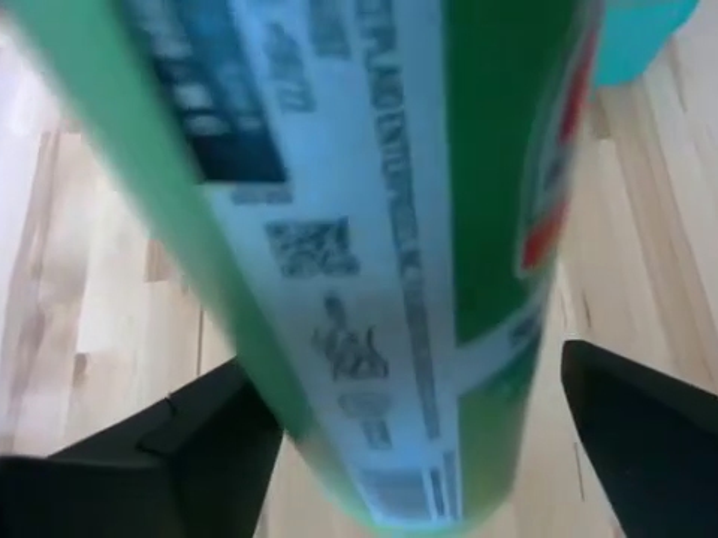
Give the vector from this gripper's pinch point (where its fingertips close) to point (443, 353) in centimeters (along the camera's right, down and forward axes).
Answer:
(-0.5, -0.9, -4.7)

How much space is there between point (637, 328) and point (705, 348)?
3.4cm

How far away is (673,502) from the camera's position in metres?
0.069

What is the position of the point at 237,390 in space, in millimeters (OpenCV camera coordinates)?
(-20, 20, 80)

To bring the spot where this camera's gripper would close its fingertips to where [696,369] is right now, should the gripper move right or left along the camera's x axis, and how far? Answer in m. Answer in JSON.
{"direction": "right", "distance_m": 0.160}

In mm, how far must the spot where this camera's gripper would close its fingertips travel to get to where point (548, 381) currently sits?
175

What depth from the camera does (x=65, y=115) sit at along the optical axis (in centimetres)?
39.0

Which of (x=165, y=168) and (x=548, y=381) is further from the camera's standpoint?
(x=548, y=381)

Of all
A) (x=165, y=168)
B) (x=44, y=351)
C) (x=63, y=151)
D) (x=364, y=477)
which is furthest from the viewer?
(x=63, y=151)

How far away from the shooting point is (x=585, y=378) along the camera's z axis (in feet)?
0.305

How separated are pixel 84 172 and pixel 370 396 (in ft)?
1.221

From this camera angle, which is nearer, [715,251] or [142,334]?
[715,251]

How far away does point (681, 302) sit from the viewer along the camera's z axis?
25.3cm

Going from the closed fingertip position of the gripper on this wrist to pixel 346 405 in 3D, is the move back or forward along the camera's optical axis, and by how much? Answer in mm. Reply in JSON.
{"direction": "back", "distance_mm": 38}

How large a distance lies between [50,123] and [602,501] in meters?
0.458

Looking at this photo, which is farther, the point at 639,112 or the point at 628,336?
the point at 639,112

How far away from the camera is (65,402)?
1.016ft

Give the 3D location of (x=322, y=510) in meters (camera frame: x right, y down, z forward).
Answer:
(-0.019, 0.129, 0.258)

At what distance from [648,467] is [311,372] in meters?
0.056

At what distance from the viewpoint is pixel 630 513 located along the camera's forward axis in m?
0.080

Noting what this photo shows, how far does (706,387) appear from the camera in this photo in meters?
0.238

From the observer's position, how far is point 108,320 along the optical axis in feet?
1.057

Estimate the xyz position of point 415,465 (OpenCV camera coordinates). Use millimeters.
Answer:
(10, 34, 82)

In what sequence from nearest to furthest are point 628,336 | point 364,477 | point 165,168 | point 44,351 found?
point 165,168 → point 364,477 → point 628,336 → point 44,351

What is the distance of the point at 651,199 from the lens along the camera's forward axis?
0.275 metres

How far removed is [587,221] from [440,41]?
0.899 feet

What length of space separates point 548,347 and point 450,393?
0.215m
